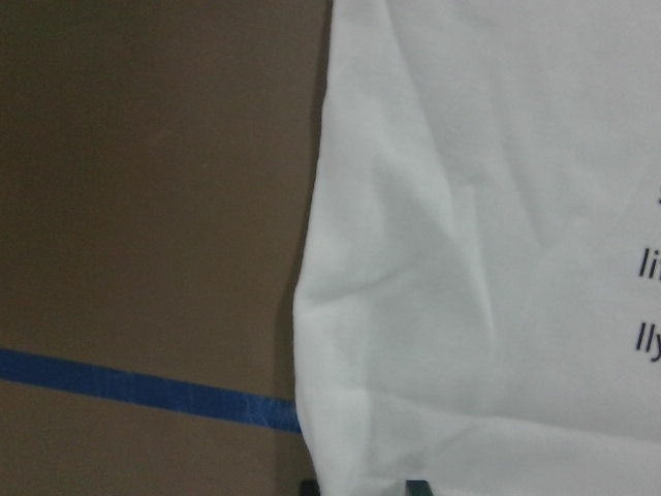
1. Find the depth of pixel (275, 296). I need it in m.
0.145 metres.
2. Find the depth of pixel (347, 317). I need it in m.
0.144 metres.
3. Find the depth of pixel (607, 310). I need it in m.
0.146 metres.
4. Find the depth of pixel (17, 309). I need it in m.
0.144 metres.
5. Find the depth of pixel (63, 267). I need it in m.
0.143 metres.
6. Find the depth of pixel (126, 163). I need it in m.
0.140 metres.
